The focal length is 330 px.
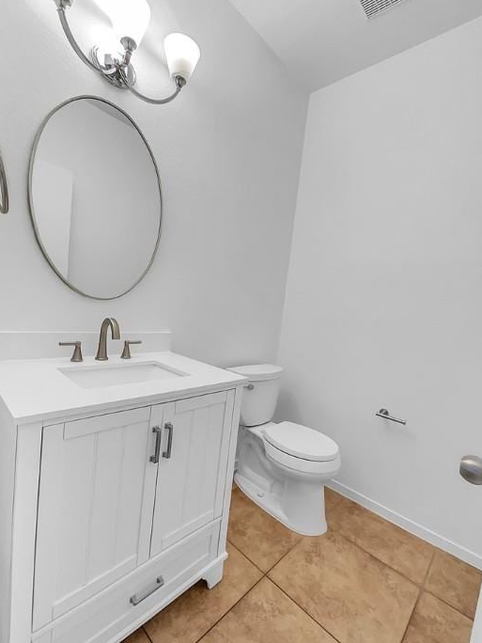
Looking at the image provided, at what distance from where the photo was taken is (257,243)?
6.50ft

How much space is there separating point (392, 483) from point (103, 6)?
2.49 meters

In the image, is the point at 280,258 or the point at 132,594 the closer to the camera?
the point at 132,594

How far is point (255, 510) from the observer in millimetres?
1745

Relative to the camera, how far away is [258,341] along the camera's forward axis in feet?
6.95

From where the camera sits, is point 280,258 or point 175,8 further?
point 280,258

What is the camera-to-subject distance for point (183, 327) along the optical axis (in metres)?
1.64

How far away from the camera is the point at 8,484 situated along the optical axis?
0.77 m

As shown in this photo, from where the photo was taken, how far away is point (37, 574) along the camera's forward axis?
2.54 ft

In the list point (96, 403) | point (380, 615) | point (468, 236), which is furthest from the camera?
point (468, 236)

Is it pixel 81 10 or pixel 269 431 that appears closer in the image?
pixel 81 10

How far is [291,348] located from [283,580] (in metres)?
1.27

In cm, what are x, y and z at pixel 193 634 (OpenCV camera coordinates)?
(-16, 105, 107)

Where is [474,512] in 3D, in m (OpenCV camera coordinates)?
(1.10, 0.91, 1.54)

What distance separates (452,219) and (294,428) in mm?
1339

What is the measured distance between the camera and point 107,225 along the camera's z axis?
1298 millimetres

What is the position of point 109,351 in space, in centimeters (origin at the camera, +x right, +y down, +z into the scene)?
(-55, 12, 134)

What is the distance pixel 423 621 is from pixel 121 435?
1344mm

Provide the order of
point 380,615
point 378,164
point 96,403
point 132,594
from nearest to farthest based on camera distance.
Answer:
point 96,403, point 132,594, point 380,615, point 378,164

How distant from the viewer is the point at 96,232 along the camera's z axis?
127cm

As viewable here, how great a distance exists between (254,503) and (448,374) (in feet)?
4.03

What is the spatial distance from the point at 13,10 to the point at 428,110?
5.90 ft

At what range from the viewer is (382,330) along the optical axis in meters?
1.83
